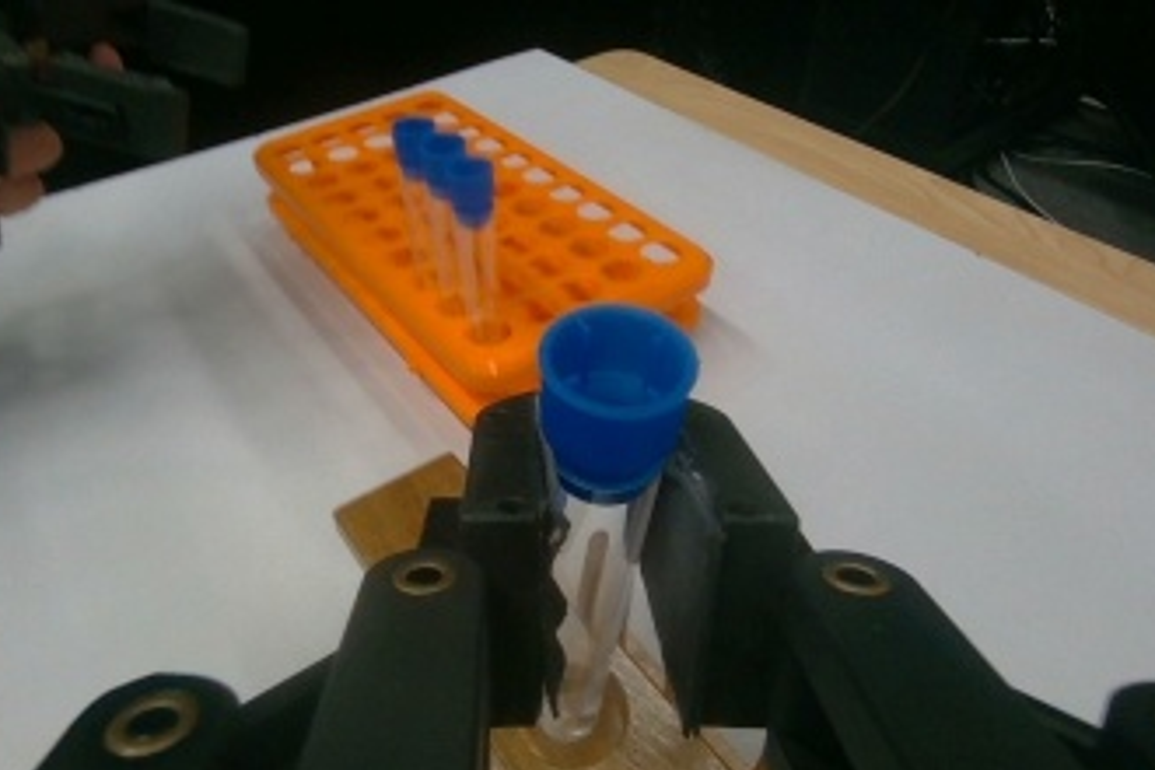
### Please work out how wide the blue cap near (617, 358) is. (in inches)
0.5 in

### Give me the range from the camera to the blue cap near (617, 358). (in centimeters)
7.8 cm

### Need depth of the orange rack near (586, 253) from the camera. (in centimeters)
34.4 cm

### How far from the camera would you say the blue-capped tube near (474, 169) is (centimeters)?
24.9 cm

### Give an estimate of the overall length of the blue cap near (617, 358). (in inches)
0.8 in

